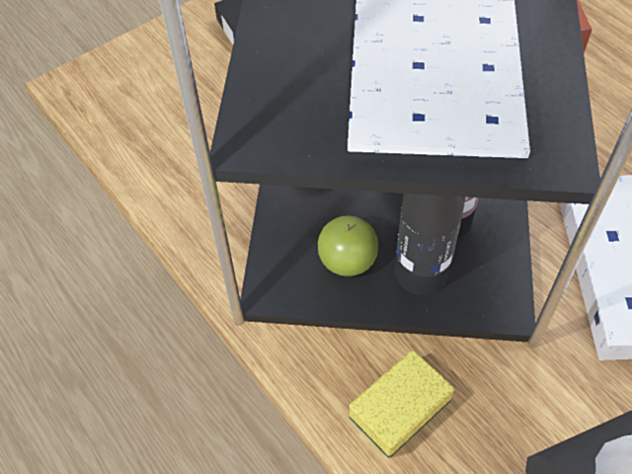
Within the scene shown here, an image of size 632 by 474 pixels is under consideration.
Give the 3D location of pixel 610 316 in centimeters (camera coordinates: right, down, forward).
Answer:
(30.7, 8.3, 82.9)

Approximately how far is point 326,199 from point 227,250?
22.7 cm

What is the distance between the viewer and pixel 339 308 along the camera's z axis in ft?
2.839

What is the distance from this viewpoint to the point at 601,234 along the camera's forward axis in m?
0.886

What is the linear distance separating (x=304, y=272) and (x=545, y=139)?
1.078 ft

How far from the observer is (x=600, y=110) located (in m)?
1.037

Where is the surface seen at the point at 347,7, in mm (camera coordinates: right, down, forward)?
(30, -220, 762)

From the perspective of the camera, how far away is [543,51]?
723mm

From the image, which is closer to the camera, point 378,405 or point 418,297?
point 378,405

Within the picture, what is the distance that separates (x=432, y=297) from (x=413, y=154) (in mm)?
255

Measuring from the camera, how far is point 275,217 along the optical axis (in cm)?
93.4

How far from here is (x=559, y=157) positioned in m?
0.654

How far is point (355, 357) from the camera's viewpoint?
0.849 m

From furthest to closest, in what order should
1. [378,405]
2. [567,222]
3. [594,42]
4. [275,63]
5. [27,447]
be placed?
[27,447] → [594,42] → [567,222] → [378,405] → [275,63]

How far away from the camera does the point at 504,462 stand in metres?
0.783

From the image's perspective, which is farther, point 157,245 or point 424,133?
point 157,245

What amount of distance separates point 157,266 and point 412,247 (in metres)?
0.975
